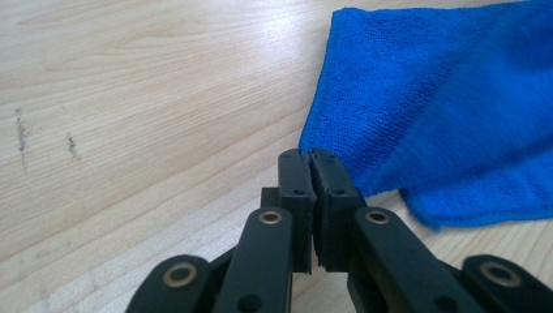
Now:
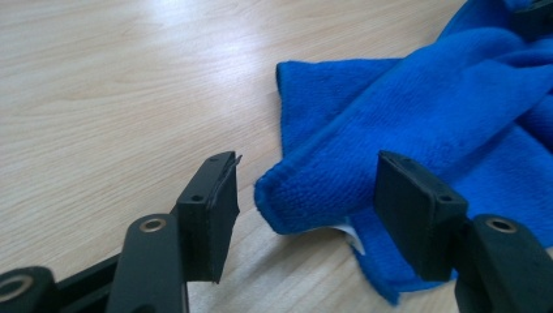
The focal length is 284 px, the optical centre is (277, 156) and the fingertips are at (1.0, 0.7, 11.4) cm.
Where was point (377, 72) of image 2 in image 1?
[439, 23]
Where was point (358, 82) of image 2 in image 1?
[412, 31]
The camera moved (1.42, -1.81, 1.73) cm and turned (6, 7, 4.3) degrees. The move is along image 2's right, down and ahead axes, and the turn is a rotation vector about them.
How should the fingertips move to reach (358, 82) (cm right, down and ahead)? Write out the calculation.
Same point in image 1: (412, 31)
Lens distortion: too large to triangulate
Depth ~ 17.1 cm
Right of the camera = (x - centre x) * depth / focal length = (358 - 277) * 17.1 / 284 = 4.9 cm
Down from the camera = (y - centre y) * depth / focal length = (82 - 156) * 17.1 / 284 = -4.5 cm
Offset = (right, down, depth) - fingertips = (4.9, -4.5, 17.1) - (1.0, 0.7, 11.4) = (3.9, -5.2, 5.7) cm
Between the fingers? no
